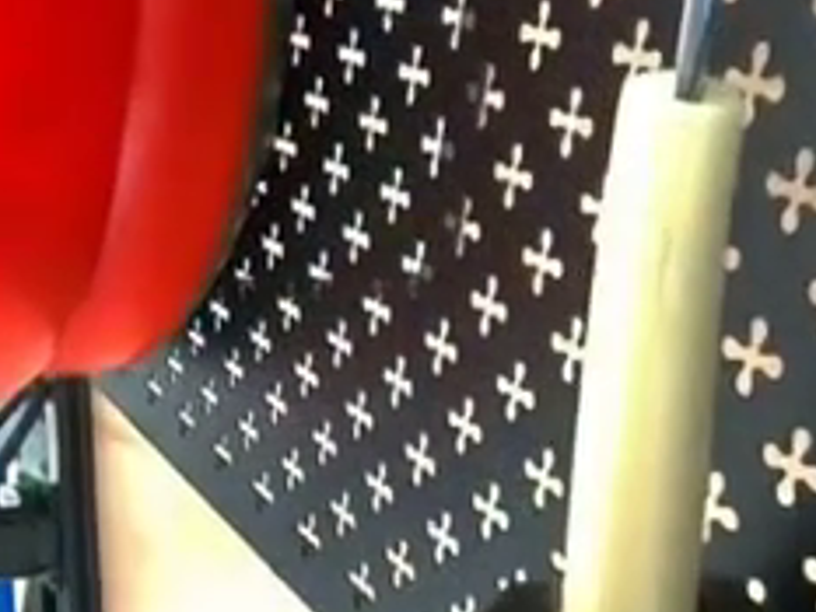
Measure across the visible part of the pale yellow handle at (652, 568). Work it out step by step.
Actual span: about 1.1 cm
Edge pixels: (570, 561), (699, 573)
Apparent span = sqrt((699 - 570)^2 + (573 - 561)^2) = 130 px
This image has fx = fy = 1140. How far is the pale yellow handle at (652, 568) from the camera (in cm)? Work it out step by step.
Distance from the camera = focal length * actual span / apparent span = 1140 * 1.1 / 130 = 9.6 cm
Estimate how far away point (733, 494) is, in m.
0.11
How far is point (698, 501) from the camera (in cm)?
9.2
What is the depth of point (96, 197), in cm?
14.8
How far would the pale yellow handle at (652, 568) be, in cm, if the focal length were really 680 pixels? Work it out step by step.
Distance from the camera = focal length * actual span / apparent span = 680 * 1.1 / 130 = 5.8 cm
